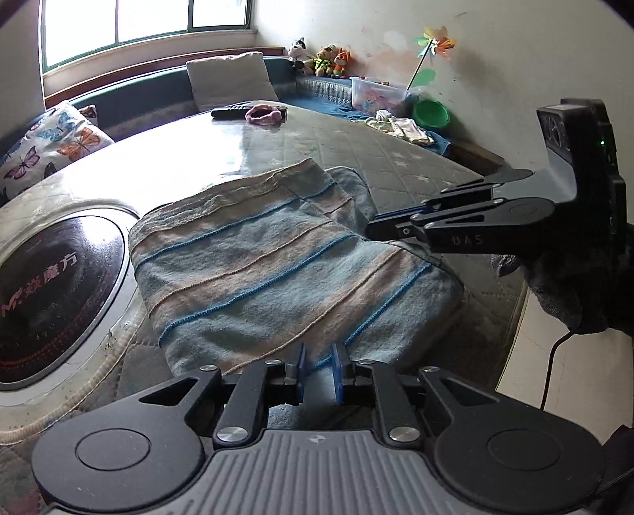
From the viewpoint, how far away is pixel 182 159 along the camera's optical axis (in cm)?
37.5

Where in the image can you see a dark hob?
(43, 293)

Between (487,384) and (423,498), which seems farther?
(487,384)

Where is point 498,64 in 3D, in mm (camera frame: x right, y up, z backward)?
(1066, 1270, -1152)

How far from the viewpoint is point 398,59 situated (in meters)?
1.58

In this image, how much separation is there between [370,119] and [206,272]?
1.62 m

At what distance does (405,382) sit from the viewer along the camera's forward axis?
0.289 ft

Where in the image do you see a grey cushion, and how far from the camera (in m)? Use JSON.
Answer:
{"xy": [230, 79], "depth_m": 1.570}

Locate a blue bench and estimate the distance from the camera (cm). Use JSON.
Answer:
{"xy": [158, 91], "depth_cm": 135.1}

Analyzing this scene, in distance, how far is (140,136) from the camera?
18.06 inches

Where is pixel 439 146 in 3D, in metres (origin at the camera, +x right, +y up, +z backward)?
(0.668, 0.731, -1.426)

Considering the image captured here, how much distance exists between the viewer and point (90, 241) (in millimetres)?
242

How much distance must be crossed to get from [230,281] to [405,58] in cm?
212.6

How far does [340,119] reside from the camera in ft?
1.84

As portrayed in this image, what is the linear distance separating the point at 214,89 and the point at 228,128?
5.009 feet

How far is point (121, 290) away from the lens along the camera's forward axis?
202 millimetres

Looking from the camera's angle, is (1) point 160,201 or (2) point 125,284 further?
(1) point 160,201

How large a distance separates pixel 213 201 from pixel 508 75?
1895mm

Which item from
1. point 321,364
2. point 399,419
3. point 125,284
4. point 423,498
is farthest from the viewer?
point 125,284

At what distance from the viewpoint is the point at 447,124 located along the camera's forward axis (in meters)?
1.52
